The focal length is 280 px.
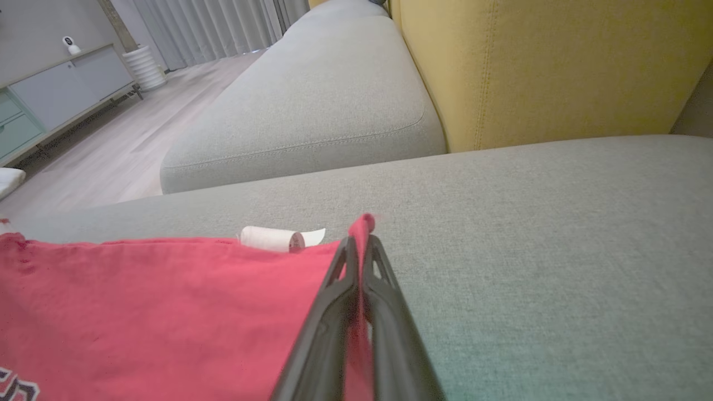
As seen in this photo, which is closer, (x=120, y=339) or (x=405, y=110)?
(x=120, y=339)

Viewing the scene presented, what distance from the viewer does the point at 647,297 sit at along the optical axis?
0.149 m

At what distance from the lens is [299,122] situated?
0.493 meters

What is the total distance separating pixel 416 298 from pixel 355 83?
522 mm

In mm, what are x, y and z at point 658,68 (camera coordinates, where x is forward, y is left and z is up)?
(306, -364, 187)

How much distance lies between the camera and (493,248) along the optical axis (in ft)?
0.627

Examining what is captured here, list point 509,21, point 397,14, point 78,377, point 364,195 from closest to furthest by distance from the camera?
point 78,377 < point 364,195 < point 509,21 < point 397,14

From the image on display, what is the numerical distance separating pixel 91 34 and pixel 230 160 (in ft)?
10.974

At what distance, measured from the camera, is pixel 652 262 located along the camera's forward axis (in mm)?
164

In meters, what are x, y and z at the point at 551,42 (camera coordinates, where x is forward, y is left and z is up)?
(0.301, -0.220, 0.205)

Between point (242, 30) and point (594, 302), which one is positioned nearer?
point (594, 302)

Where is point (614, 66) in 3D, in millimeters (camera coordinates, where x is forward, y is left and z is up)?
(310, -305, 186)

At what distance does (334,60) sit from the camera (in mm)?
702

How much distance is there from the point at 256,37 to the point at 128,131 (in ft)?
6.429

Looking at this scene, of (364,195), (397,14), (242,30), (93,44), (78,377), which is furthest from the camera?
(242,30)

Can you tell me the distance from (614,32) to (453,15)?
0.189 metres

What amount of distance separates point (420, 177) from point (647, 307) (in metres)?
0.188

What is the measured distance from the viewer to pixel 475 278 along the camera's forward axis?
0.176 metres

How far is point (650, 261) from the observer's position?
0.164 meters

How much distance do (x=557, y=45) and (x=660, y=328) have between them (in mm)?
314

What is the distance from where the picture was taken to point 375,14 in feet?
4.173

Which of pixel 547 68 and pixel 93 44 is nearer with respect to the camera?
pixel 547 68

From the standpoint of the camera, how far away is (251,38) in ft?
10.161
